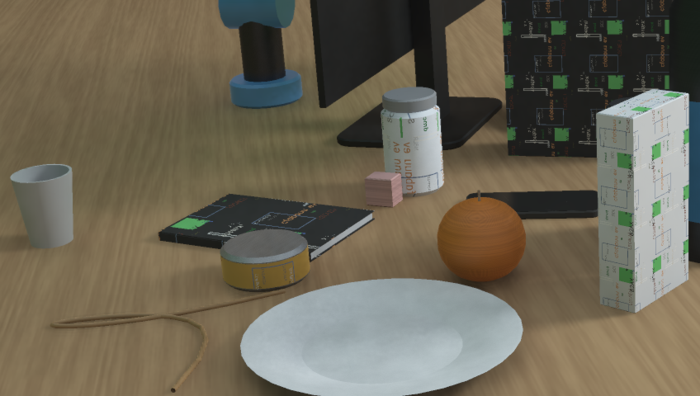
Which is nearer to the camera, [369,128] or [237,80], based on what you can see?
[369,128]

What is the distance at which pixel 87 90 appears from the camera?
210.9cm

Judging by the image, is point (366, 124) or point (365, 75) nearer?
point (365, 75)

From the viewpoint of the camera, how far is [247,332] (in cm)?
113.0

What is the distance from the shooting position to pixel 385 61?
1.618 meters

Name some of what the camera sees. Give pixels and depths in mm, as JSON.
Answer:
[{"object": "block", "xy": [383, 189], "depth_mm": 1453}, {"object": "book", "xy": [267, 214], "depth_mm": 1437}]

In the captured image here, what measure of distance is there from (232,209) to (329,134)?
32.3 cm

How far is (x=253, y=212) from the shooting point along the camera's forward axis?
1448mm

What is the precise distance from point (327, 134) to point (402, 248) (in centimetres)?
44.7

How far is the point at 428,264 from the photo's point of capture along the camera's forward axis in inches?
50.77

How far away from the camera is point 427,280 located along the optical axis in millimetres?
1205

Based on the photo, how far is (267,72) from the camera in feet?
6.278

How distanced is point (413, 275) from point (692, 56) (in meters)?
0.326

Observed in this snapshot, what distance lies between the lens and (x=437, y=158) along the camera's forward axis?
1.479 metres

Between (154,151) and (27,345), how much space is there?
1.951 ft

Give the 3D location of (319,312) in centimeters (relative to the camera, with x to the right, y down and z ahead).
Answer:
(-2.7, 10.1, 117.5)

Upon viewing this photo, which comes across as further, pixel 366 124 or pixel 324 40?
pixel 366 124

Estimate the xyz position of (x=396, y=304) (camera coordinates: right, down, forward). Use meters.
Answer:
(0.042, 0.095, 1.183)
